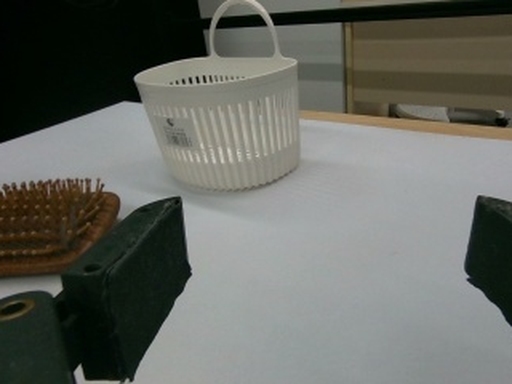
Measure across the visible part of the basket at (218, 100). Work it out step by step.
Physical span ≈ 13.7 cm
Edge pixels: (153, 126), (297, 73)
Span in the image = sqrt((297 - 153)^2 + (126 - 73)^2) = 153 px
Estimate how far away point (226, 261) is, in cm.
23.8
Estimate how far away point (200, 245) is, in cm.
25.6
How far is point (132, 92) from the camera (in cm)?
155.5
